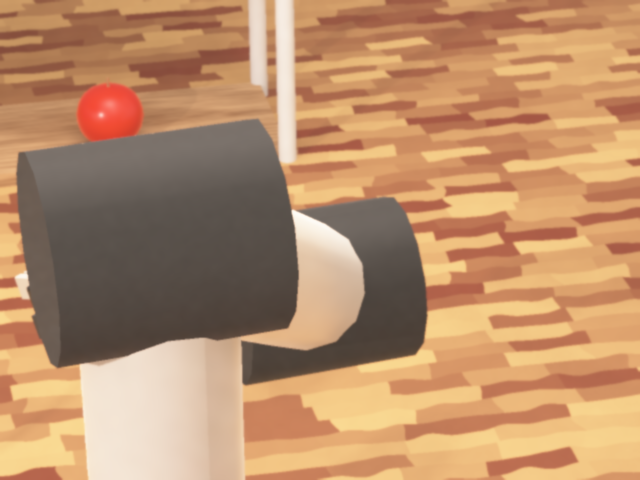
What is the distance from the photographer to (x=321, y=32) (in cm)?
237.1

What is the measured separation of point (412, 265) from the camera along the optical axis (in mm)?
1079

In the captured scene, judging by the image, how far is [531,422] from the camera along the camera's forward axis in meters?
1.643

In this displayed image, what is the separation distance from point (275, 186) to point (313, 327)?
8.47 inches

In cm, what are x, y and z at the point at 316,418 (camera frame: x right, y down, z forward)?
(-0.3, 14.7, 165.1)

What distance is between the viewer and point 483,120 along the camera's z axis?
2.153 m

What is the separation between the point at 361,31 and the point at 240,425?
153.3 centimetres

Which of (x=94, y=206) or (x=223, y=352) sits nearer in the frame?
(x=94, y=206)

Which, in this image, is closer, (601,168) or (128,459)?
(128,459)

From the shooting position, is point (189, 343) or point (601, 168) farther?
point (601, 168)

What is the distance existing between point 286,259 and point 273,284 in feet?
0.039

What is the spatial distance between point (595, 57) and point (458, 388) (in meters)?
0.723

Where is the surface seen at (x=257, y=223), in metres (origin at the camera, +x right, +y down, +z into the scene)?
(-0.025, -0.007, 0.802)

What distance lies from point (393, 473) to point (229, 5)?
39.41 inches

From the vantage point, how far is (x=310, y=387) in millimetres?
1693

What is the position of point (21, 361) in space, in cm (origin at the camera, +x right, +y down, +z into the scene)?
(-25.9, 10.5, 173.4)

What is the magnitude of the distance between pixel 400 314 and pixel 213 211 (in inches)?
11.74

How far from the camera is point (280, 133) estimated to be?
2.055 metres

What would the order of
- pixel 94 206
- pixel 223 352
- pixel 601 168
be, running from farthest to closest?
pixel 601 168
pixel 223 352
pixel 94 206

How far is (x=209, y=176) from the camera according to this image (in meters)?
0.804

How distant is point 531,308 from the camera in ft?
5.918

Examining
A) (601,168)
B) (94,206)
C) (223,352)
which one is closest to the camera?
(94,206)

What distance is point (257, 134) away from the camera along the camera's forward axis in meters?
0.823
